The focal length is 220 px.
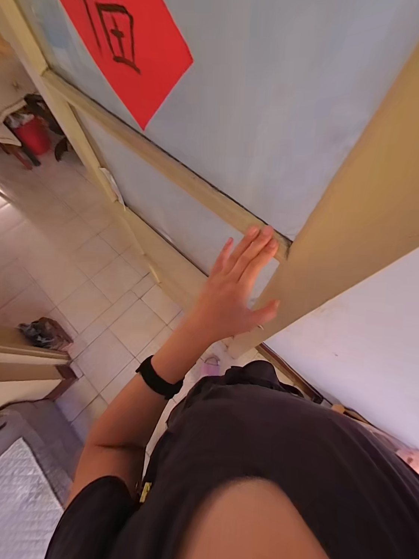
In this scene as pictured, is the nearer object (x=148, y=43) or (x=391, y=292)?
(x=148, y=43)

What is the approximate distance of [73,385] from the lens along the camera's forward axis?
1.34m

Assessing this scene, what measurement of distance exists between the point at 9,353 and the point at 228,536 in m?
1.36

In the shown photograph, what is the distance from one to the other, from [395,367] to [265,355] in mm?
738

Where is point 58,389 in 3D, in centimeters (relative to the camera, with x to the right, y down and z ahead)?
(-87.8, 64.3, 128.8)

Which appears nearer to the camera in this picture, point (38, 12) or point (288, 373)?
point (38, 12)

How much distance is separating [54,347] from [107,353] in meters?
0.30

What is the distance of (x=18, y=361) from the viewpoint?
111.6 cm

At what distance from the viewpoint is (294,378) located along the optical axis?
1314 mm

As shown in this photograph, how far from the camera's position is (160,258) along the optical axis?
143.8cm

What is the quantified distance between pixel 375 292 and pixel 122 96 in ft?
2.99

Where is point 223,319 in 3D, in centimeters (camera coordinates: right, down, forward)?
(2.1, 5.9, 32.3)

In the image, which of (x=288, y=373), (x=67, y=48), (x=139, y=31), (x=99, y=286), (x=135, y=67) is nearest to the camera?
(x=139, y=31)

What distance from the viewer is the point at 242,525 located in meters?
0.16

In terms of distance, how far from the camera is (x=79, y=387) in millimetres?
1352

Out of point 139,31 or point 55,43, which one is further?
point 55,43

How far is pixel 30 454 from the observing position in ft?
3.02

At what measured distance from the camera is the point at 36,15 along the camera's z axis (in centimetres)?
40.4

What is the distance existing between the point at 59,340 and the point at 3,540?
0.82m

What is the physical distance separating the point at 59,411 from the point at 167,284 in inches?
37.09

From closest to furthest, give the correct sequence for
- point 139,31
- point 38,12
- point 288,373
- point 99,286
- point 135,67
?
point 139,31 → point 135,67 → point 38,12 → point 288,373 → point 99,286

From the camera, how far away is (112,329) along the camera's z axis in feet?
4.96

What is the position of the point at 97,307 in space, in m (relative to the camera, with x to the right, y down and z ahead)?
(-0.777, 0.195, 1.531)
